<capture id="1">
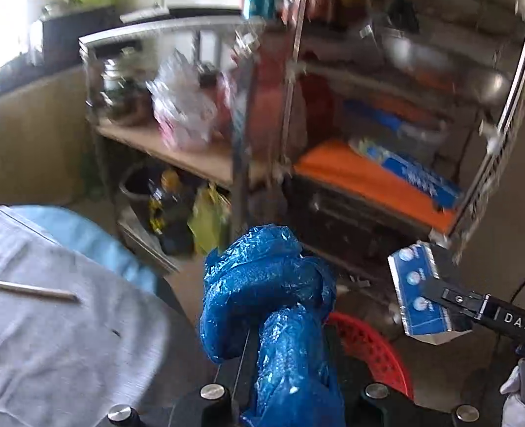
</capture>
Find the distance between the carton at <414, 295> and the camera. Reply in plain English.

Approximately 8.9 inches.

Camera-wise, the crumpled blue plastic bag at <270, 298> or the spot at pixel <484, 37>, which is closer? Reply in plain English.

The crumpled blue plastic bag at <270, 298> is nearer the lens.

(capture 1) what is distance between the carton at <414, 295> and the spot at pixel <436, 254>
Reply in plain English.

~1.7 inches

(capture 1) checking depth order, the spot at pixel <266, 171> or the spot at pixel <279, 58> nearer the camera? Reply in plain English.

The spot at pixel <279, 58>, it seems.

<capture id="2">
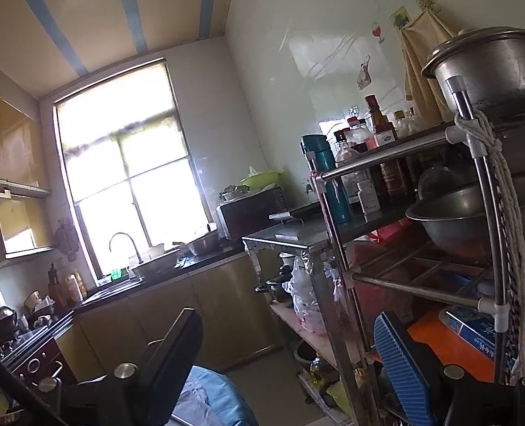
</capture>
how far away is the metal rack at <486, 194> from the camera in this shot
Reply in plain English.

Roughly 8.6 inches from the viewpoint.

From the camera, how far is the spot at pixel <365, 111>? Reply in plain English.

I'd say 38.7 inches.

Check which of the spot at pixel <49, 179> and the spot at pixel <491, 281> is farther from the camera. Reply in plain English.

The spot at pixel <49, 179> is more distant.

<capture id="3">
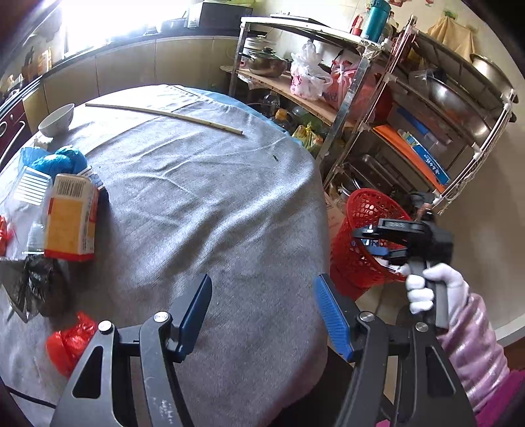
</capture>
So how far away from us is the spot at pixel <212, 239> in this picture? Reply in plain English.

It's 8.6 inches away.

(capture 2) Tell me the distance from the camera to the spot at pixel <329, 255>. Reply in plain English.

The spot at pixel <329, 255> sits about 22.1 inches away.

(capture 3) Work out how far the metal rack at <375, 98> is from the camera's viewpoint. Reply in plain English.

It's about 16.5 inches away.

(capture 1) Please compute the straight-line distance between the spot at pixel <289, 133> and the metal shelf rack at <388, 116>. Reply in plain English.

Roughly 9.1 inches in a straight line.

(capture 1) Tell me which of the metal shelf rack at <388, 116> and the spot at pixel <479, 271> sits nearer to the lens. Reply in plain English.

The nearer one is the metal shelf rack at <388, 116>.

